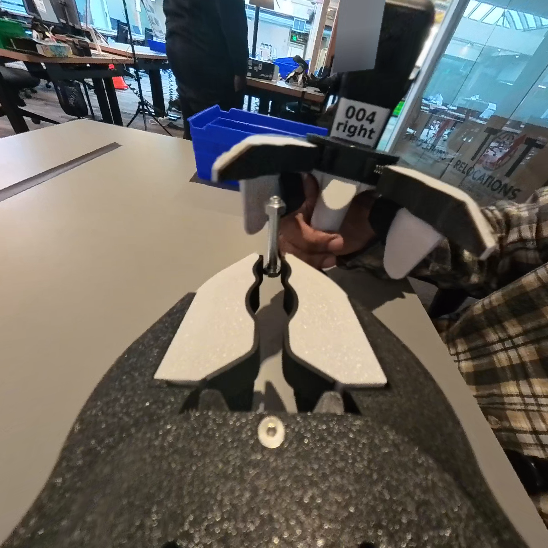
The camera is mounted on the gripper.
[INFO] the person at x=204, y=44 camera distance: 115 cm
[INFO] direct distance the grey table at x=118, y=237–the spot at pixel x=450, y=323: 49 cm
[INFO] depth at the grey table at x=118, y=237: 30 cm
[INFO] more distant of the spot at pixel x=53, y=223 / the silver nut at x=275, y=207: the spot at pixel x=53, y=223
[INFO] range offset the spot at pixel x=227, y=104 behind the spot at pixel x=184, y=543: 131 cm
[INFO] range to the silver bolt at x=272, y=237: 12 cm
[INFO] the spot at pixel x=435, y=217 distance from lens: 11 cm
